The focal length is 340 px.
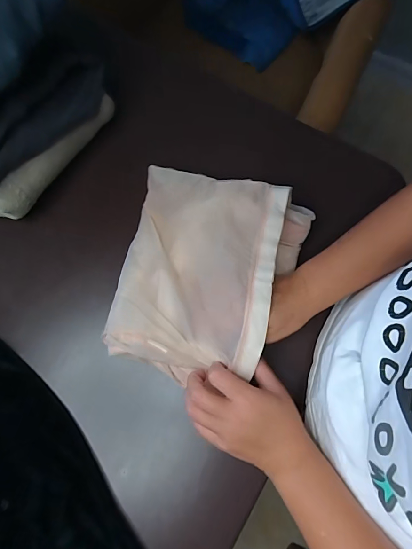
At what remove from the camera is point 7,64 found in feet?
1.067

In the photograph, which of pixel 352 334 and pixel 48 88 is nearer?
pixel 352 334

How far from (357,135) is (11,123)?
49.41 inches

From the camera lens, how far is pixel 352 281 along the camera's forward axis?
1.125 ft

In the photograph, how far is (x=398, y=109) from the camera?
1.257m

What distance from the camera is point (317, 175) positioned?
0.455 m

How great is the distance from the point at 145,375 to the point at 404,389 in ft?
0.976

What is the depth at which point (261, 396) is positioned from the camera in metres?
0.319

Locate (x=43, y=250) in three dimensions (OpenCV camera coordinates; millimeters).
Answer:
(-221, -33, 463)

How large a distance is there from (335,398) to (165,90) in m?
0.443

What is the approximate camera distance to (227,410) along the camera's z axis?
310 mm

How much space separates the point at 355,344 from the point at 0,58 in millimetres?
427

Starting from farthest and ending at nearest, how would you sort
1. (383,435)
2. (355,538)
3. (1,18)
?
(1,18) → (355,538) → (383,435)

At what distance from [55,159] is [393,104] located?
1.302 m

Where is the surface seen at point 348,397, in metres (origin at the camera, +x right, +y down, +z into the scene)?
(0.124, 0.107, 0.296)

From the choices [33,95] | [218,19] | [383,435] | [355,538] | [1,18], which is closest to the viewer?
[383,435]

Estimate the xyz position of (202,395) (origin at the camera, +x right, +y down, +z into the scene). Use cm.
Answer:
(-0.3, 11.3, 31.8)

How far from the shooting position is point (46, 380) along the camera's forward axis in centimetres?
40.6

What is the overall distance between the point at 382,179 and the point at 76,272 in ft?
1.411

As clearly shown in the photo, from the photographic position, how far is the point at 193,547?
1.191 ft

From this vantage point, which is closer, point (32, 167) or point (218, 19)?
point (32, 167)

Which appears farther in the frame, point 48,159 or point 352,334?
point 48,159

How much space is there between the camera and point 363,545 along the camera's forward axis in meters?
0.264
